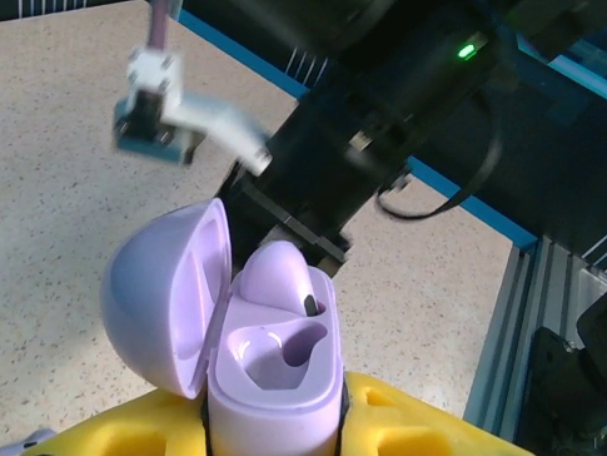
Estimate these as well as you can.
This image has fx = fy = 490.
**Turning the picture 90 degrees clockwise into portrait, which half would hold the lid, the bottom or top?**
top

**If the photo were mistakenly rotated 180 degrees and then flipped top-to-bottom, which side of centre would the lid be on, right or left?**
right

